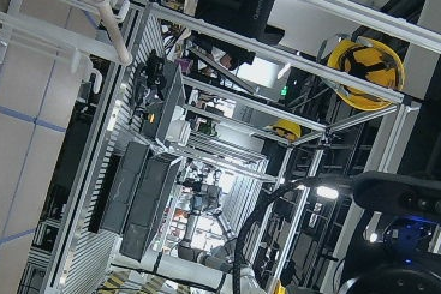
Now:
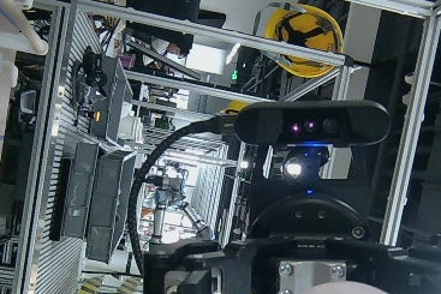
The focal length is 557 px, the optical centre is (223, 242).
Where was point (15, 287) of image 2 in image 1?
[48, 271]
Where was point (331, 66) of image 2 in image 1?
[388, 102]
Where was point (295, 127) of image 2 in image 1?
moved
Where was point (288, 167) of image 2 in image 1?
moved
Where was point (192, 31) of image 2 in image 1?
[255, 49]
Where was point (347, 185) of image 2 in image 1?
moved
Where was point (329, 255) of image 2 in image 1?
moved
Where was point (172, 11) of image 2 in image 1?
[239, 26]
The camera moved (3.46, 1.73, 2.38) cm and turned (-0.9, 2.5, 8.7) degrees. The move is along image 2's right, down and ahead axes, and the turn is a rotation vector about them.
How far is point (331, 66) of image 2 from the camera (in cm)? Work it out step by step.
Match in image 1: (388, 102)
Lens distortion: small
Without the rotation = (388, 102) rotated by (0.9, -2.5, -8.7) degrees = (339, 73)
Shift in x = 339 − 331 = 8 px, too small to triangulate
Estimated depth ≈ 189.6 cm
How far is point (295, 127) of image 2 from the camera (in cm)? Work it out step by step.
Match in image 1: it moved, so can't triangulate
Estimated depth ≈ 31.3 cm
